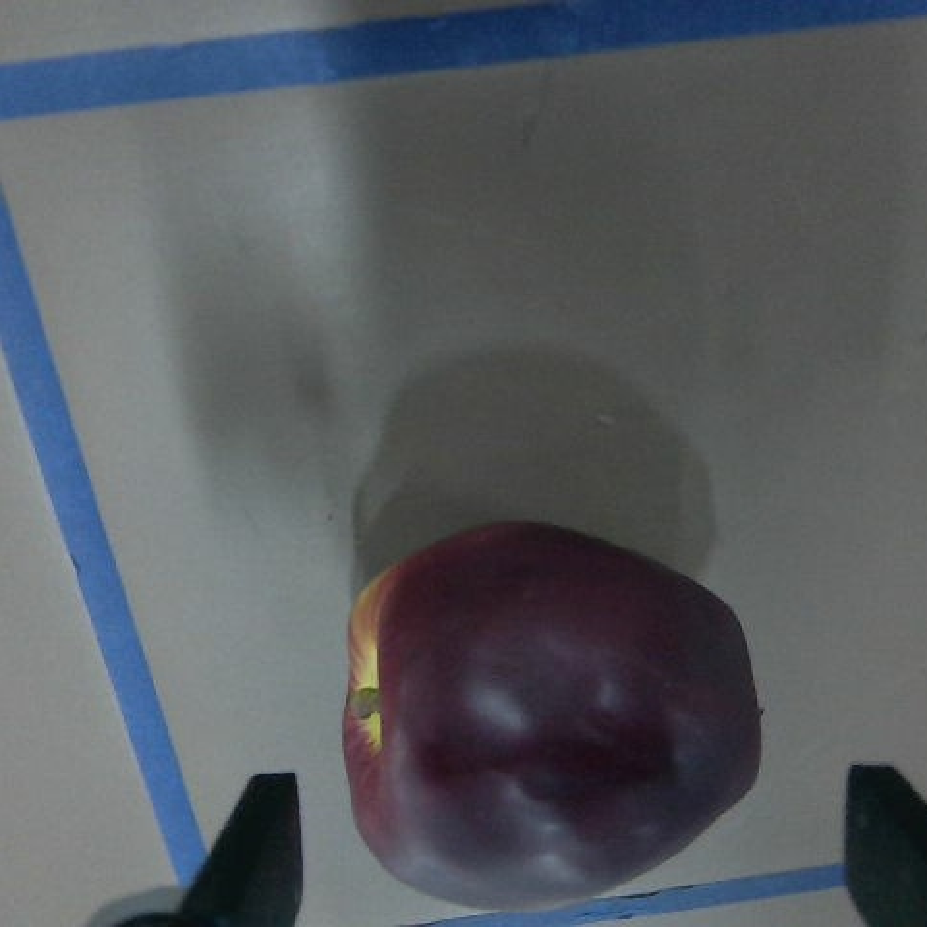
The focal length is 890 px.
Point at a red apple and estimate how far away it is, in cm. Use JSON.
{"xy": [551, 719], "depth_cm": 15.9}
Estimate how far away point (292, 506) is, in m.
0.186
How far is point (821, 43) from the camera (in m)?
0.159
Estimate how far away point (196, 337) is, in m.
0.170
